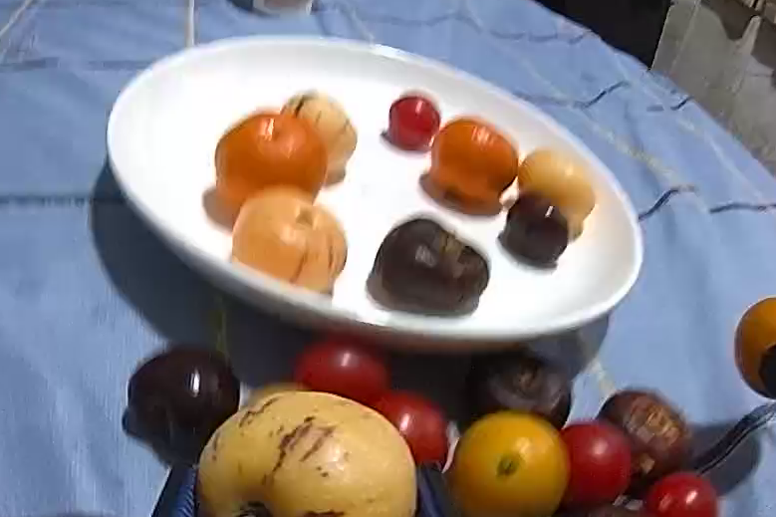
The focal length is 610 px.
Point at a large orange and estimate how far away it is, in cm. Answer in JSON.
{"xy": [270, 150], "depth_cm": 23.4}
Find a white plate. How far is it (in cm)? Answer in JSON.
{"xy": [175, 111], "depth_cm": 29.0}
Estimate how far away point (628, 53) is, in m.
1.475
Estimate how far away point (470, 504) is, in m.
0.164
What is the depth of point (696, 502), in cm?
16.9
